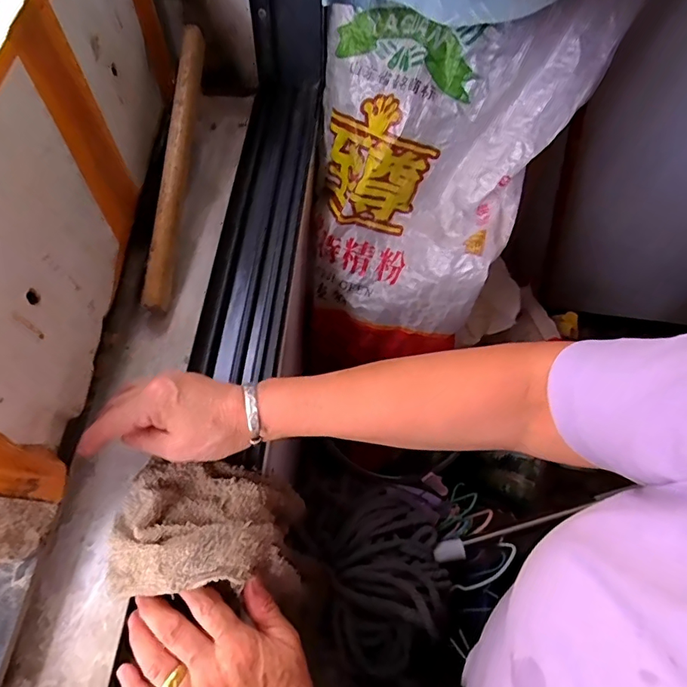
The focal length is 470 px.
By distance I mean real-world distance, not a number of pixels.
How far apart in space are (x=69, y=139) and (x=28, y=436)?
23.4cm

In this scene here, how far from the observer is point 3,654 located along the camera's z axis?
0.344m

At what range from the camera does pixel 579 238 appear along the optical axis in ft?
4.298

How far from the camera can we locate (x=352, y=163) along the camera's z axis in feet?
1.876

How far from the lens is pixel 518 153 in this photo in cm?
51.2

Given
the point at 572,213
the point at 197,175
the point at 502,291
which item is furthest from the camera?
the point at 572,213

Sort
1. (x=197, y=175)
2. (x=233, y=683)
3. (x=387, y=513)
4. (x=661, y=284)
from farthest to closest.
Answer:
1. (x=661, y=284)
2. (x=387, y=513)
3. (x=197, y=175)
4. (x=233, y=683)

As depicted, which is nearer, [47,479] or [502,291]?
[47,479]

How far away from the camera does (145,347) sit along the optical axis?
48.8 centimetres

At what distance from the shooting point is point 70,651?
0.368 m

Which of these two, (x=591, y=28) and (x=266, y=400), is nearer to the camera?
(x=266, y=400)

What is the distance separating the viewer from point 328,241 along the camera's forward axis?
0.604 meters

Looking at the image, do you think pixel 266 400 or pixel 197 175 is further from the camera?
pixel 197 175

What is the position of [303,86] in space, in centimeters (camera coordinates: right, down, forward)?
(-5.3, -33.8, 62.4)

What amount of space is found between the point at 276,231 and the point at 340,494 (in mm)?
415

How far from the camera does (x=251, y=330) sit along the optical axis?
485 millimetres

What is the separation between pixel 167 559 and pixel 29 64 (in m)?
0.356

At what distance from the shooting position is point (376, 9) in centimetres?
50.1

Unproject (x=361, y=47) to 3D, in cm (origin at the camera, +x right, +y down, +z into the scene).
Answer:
(2.1, -32.9, 52.6)

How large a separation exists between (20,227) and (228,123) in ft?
1.304

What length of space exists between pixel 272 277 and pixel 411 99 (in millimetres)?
235

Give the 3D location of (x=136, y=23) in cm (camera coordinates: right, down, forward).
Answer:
(-21.9, -33.8, 50.1)

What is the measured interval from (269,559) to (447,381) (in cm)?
19.1
